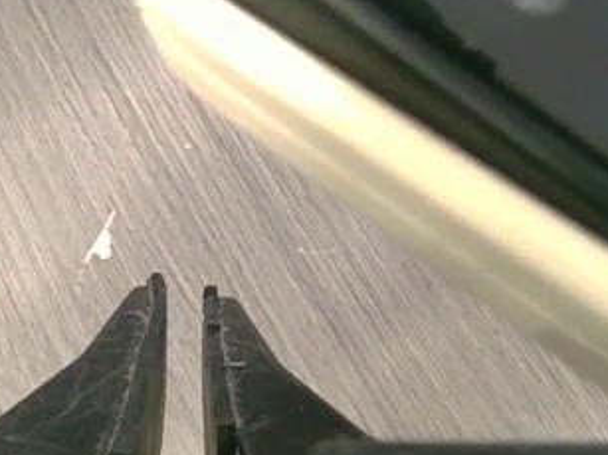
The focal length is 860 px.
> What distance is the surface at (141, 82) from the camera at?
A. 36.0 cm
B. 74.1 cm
A. 36.0 cm
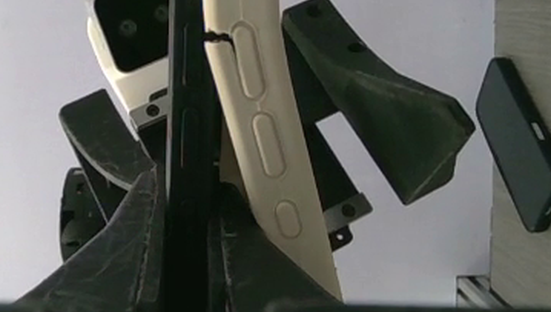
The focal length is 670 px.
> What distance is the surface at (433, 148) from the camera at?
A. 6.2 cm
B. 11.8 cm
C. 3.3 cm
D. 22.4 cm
D. 22.4 cm
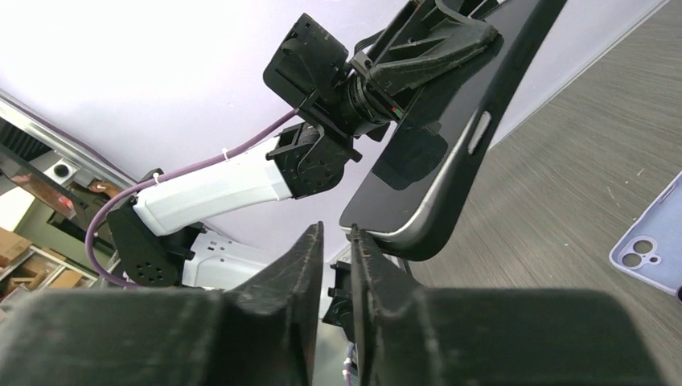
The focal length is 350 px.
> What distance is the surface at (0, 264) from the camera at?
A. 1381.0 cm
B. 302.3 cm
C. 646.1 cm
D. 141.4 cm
B. 302.3 cm
